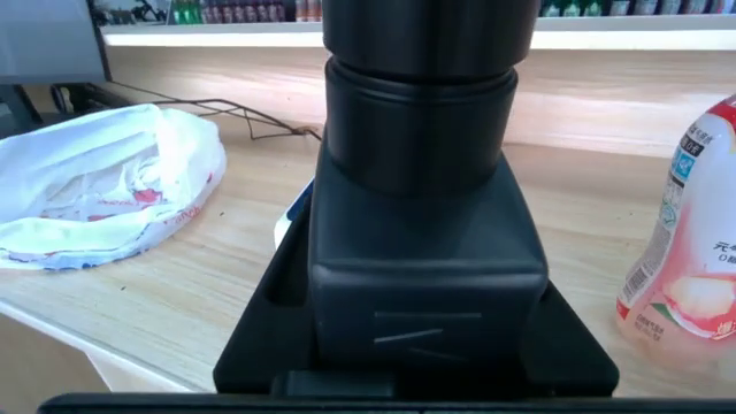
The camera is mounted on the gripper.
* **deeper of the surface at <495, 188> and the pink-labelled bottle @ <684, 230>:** The pink-labelled bottle @ <684, 230>
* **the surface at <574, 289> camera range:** 32.7 cm
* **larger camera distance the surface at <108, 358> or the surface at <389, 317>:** The surface at <108, 358>
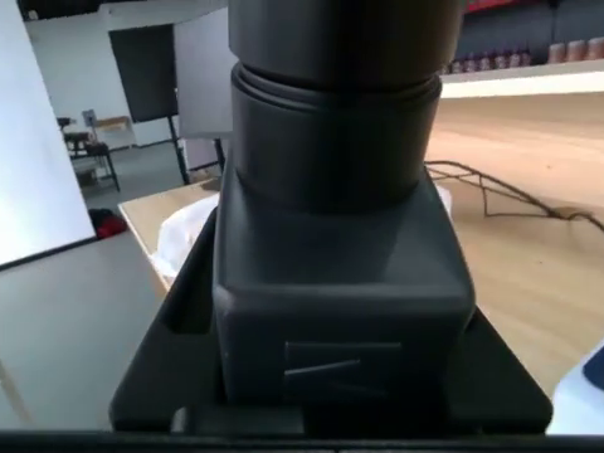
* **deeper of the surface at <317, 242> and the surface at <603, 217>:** The surface at <603, 217>
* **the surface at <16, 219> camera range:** 274.1 cm
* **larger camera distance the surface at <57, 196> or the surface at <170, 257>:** The surface at <57, 196>
